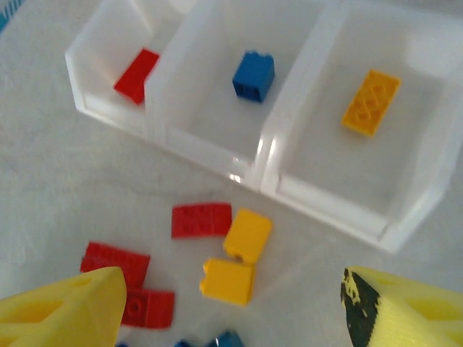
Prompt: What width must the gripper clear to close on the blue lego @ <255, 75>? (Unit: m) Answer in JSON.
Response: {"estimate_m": 0.040}

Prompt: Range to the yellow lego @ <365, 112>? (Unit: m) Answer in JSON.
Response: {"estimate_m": 0.266}

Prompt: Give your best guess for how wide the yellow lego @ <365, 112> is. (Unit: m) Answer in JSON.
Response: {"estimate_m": 0.031}

